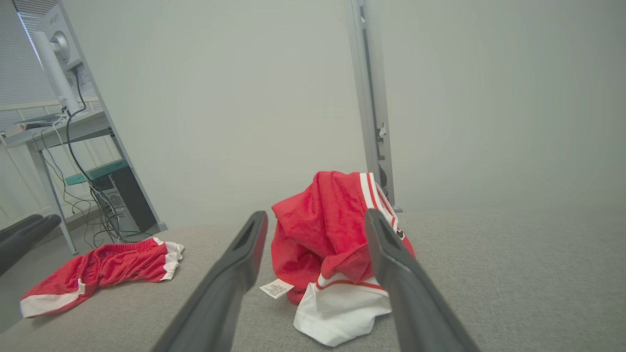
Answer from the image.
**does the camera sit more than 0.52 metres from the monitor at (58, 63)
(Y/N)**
Y.

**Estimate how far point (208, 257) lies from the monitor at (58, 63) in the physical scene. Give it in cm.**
133.4 centimetres.

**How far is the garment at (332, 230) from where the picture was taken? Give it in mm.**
236 millimetres.

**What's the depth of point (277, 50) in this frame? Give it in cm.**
65.8 centimetres.

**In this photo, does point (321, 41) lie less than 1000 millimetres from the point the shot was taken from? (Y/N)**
Y.

